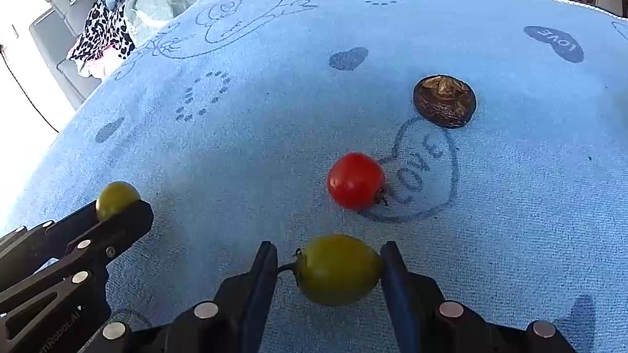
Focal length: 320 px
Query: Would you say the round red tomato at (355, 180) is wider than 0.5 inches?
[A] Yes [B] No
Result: [A] Yes
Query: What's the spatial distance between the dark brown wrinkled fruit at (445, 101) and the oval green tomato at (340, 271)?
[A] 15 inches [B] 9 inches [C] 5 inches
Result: [C] 5 inches
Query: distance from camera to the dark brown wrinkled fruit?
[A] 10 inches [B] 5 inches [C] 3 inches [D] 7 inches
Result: [D] 7 inches
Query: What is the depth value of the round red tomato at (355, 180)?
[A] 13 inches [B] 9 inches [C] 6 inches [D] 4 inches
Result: [C] 6 inches
